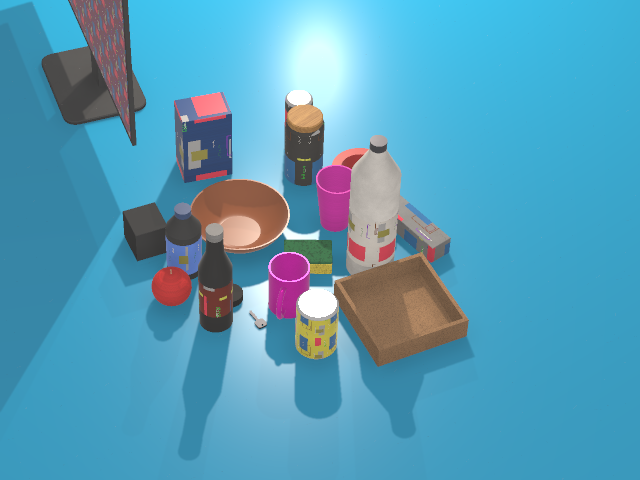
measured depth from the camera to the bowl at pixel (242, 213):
334 centimetres.
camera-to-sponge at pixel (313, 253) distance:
323 centimetres.
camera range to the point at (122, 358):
309 centimetres.
